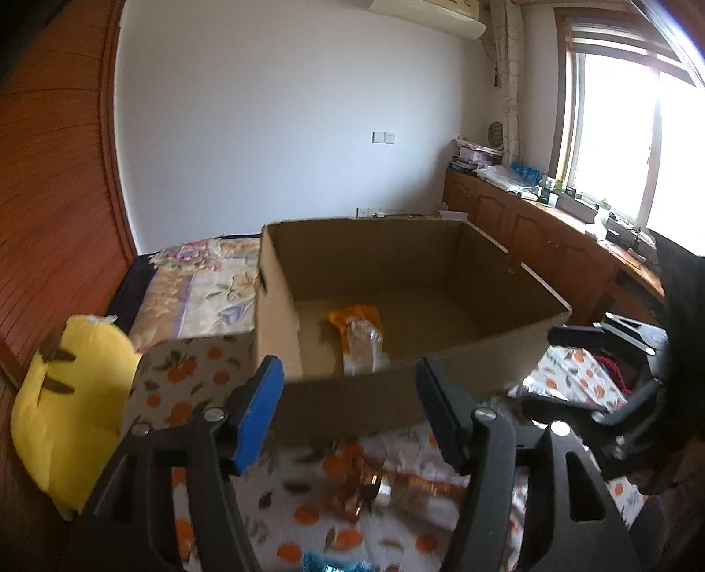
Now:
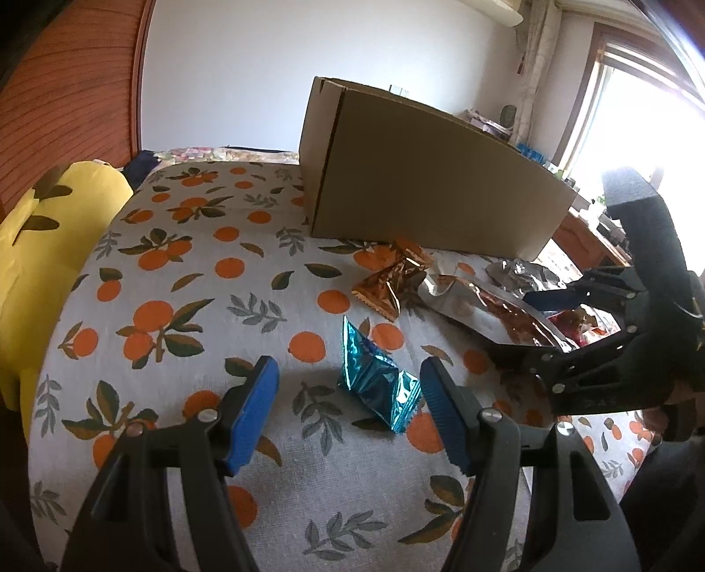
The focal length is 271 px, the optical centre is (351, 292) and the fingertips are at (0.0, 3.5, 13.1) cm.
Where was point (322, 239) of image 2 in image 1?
[295, 449]
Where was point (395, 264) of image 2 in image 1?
[357, 470]
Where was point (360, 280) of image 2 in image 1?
[327, 490]
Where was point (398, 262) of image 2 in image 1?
[359, 469]
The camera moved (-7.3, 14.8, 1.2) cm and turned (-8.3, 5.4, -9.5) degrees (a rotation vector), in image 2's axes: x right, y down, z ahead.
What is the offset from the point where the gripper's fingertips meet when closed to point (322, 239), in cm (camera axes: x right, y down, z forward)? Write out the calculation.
Match in image 1: (295, 449)
Lens distortion: too large to triangulate
Estimated depth ≈ 22.2 cm
Right of the camera = (x - centre x) · depth / focal length = (322 - 351) · 22.2 / 271 = -2.4 cm
Down from the camera = (y - centre y) · depth / focal length = (239 - 292) · 22.2 / 271 = -4.3 cm
Offset = (right, down, depth) - fingertips = (-2.4, -4.3, 22.2) - (0.0, 3.5, 13.1) = (-2.4, -7.8, 9.1) cm
Is that point where the fingertips would close? no
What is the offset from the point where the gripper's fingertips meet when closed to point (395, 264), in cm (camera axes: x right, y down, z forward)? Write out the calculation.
Match in image 1: (357, 470)
Lens distortion: too large to triangulate
Estimated depth ≈ 18.9 cm
Right of the camera = (x - centre x) · depth / focal length = (395 - 351) · 18.9 / 271 = 3.1 cm
Down from the camera = (y - centre y) · depth / focal length = (264 - 292) · 18.9 / 271 = -2.0 cm
Offset = (right, down, depth) - fingertips = (3.1, -2.0, 18.9) - (0.0, 3.5, 13.1) = (3.1, -5.5, 5.8) cm
Is that point where the fingertips would close? no
